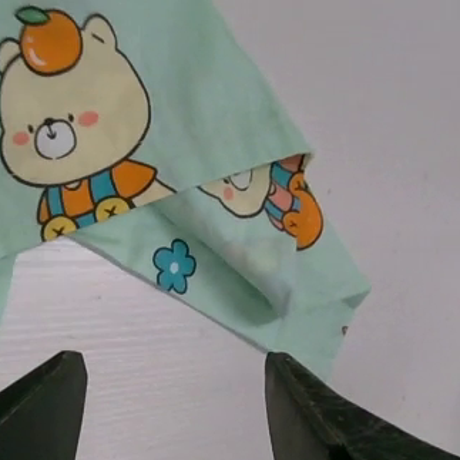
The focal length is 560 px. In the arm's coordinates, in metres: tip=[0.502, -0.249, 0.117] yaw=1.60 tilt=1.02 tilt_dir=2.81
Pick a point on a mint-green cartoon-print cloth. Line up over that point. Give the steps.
Mint-green cartoon-print cloth: at (4, 101)
Where the gripper would land: (60, 347)
Gap right in the picture ≈ -0.025 m
Gap up in the picture ≈ 0.099 m
Picture right, in the arm's axes = (cos(yaw), sin(yaw)) = (cos(1.60), sin(1.60)) = (-0.029, 1.000)
Picture up, in the arm's axes = (-sin(yaw), cos(yaw)) = (-1.000, -0.029)
Move = gap right × picture right + gap up × picture up = -0.025 × (-0.029, 1.000) + 0.099 × (-1.000, -0.029) = (-0.098, -0.028) m
Goal = tip + move = (0.502, -0.249) + (-0.098, -0.028) = (0.404, -0.277) m
Distance to move = √((-0.098)² + (-0.028)²) = 0.102 m
Lined up before moving (within 0.02 m)? 0.102 ≥ 0.02, so no
